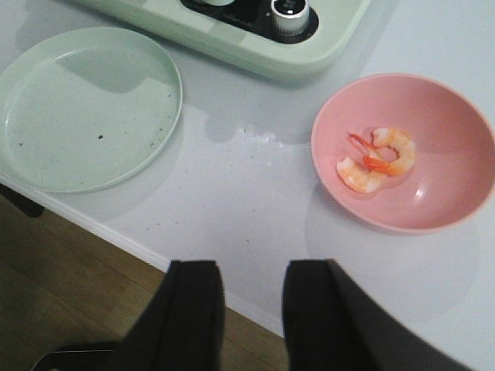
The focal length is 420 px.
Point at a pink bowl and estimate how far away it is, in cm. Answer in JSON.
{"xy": [452, 179], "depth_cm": 33.4}
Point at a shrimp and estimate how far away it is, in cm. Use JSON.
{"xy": [390, 137], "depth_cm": 35.9}
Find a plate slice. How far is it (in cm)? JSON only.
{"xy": [84, 110], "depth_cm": 40.8}
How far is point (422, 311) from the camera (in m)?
0.32
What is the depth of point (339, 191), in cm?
34.5
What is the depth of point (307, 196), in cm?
36.3
